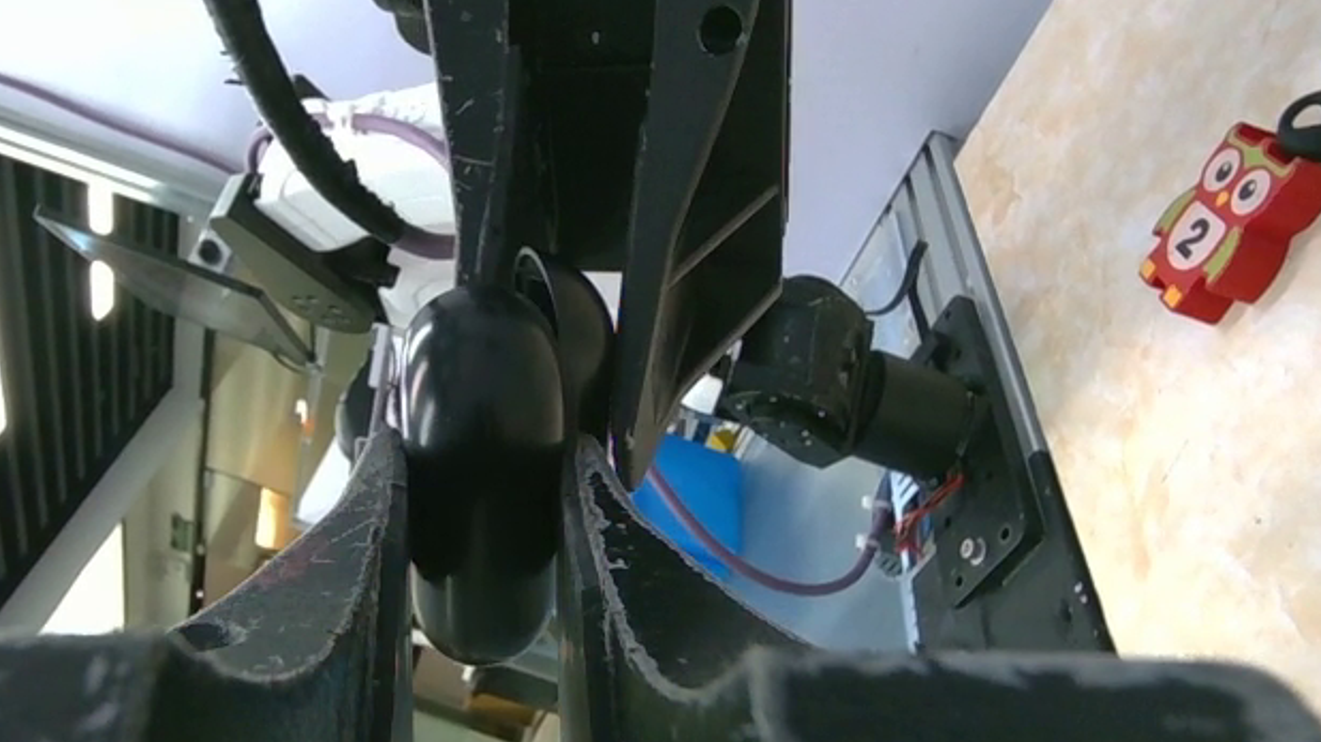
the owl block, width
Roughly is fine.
Probably around 46mm.
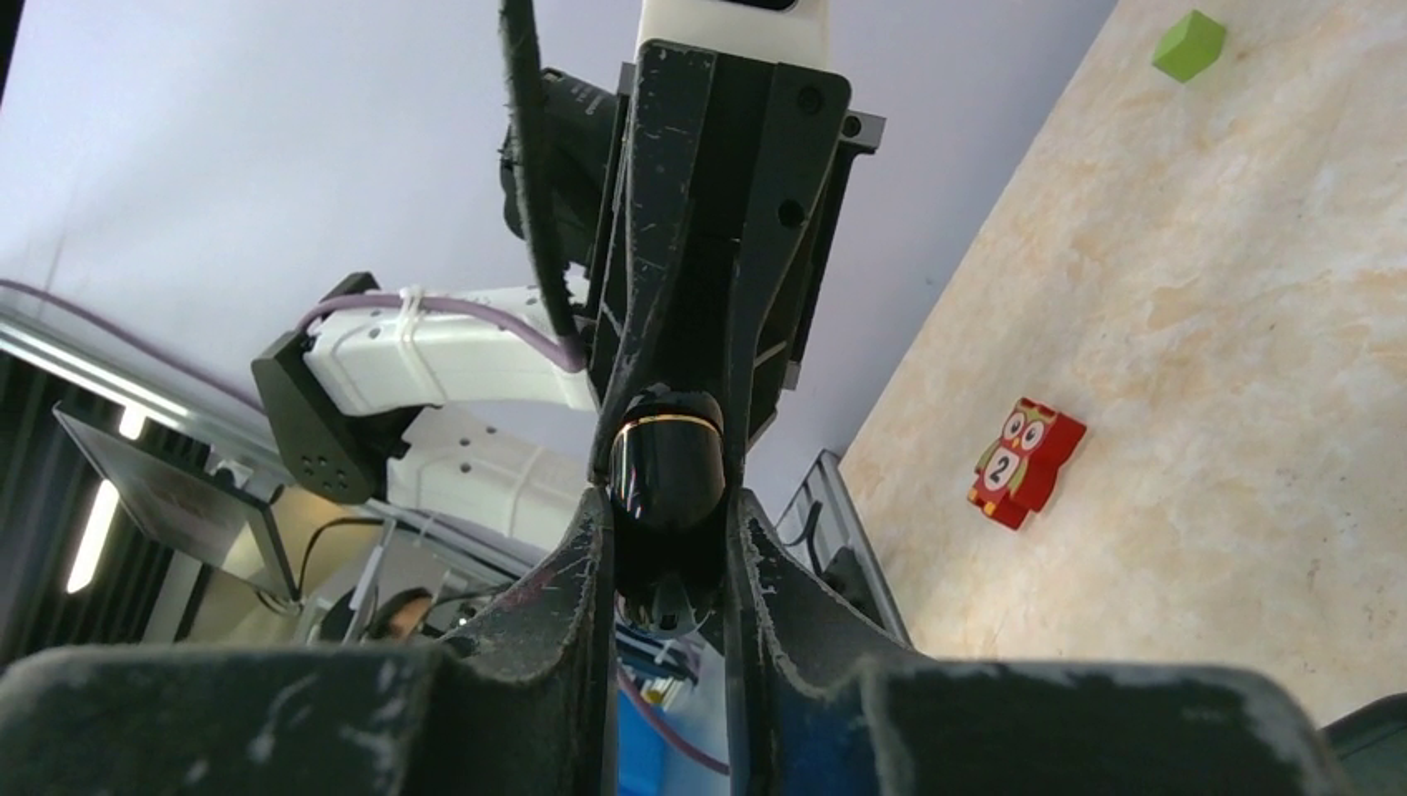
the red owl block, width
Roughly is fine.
Probably around 44mm.
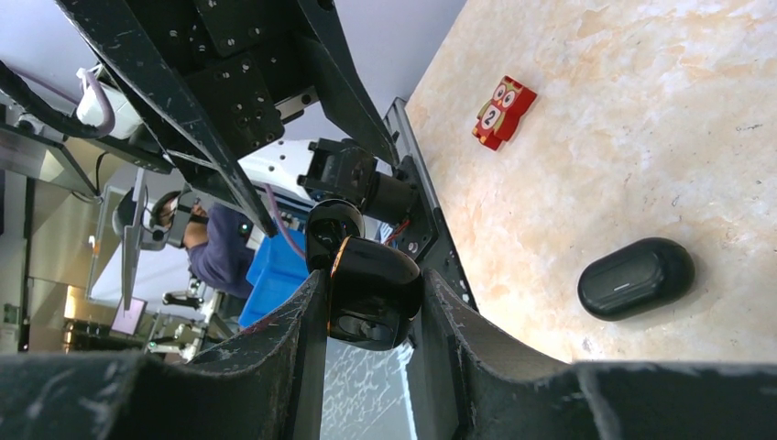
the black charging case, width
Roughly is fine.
Probably around 37mm.
